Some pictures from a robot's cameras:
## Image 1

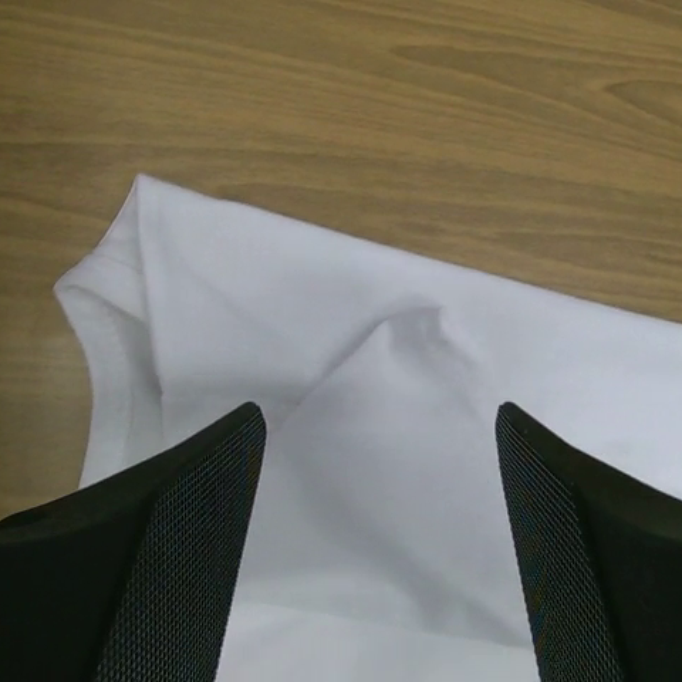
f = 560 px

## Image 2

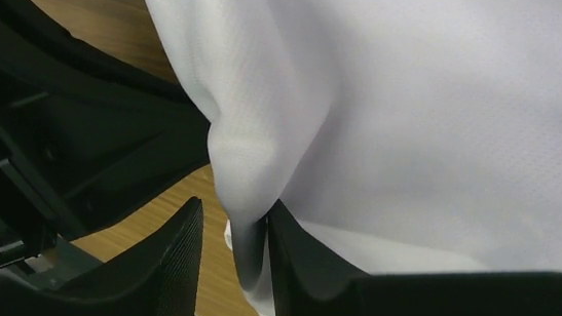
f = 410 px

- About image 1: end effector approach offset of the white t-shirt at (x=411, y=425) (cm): 3.9
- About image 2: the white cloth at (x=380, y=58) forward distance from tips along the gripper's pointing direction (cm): 4.0
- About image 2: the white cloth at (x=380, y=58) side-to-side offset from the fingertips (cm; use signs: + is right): 5.4
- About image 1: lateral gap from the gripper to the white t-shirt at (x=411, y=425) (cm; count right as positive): 1.0
